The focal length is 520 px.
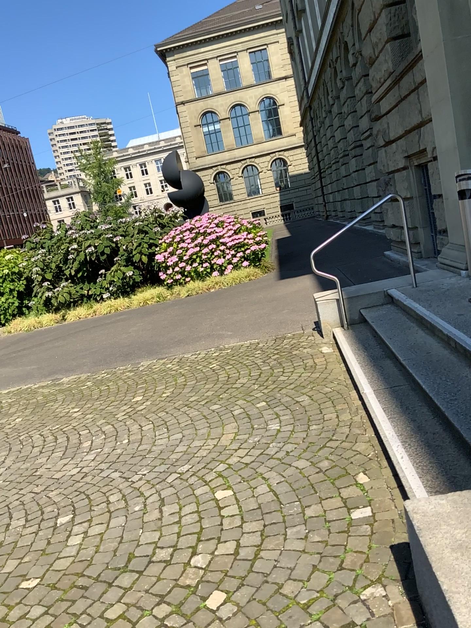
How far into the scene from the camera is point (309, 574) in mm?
2168

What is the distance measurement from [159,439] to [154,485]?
0.71 metres

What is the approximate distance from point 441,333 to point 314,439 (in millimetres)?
1378

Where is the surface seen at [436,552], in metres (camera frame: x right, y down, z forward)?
(0.60, 0.72, 1.54)

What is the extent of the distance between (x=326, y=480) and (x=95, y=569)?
126 centimetres

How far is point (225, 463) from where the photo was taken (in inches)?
132

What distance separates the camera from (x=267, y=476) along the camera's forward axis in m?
3.08

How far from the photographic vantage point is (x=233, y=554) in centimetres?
241

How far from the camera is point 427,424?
3.04 meters

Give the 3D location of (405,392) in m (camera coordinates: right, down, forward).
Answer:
(1.16, 0.58, 3.57)

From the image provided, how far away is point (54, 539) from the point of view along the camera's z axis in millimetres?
2848

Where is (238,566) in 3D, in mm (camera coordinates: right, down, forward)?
(16, 1152, 2322)

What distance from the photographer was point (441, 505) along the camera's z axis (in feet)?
5.76

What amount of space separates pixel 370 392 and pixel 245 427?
95 centimetres

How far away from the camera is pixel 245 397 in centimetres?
448

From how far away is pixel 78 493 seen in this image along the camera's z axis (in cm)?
330
